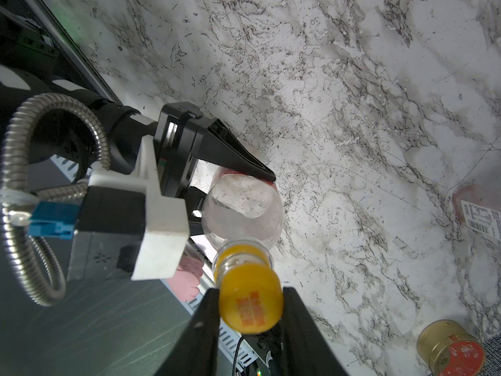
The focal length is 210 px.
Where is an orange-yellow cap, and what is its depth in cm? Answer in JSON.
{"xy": [250, 302], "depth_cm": 8.1}
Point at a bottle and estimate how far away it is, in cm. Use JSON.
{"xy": [494, 217], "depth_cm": 29.5}
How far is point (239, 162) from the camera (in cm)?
16.8
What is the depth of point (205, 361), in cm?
6.9
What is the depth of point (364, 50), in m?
0.298
